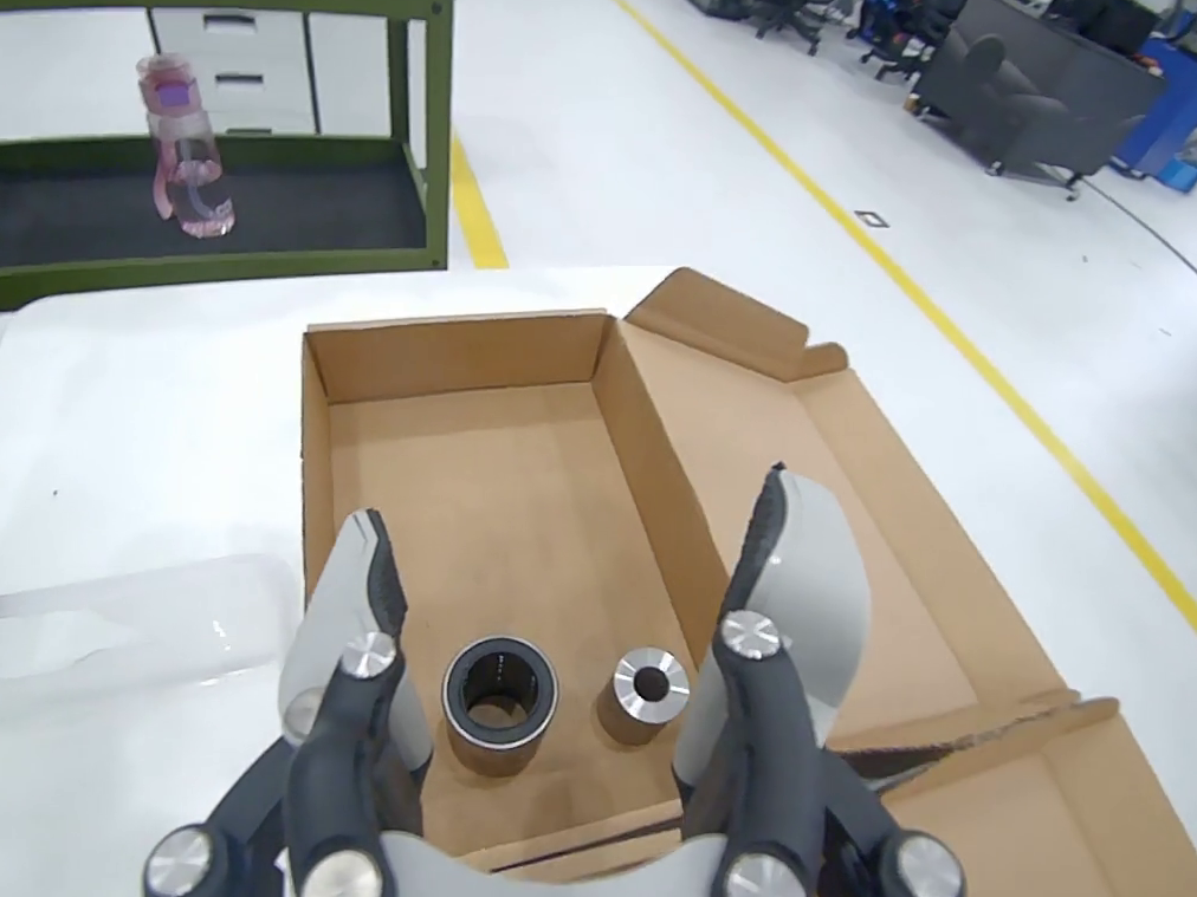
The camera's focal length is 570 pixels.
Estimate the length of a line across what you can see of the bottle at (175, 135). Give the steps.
True size ≈ 22.3 cm
Edge pixels: (154, 55), (202, 238)
Size in pixels = √((202 - 154)² + (238 - 55)²) = 189 px
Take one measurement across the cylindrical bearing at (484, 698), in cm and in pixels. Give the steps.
True size ≈ 5.1 cm
Edge pixels: (443, 679), (546, 727)
Size in pixels = √((546 - 443)² + (727 - 679)²) = 114 px
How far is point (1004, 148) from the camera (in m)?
2.560
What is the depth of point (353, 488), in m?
0.378
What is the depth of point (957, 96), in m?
2.663
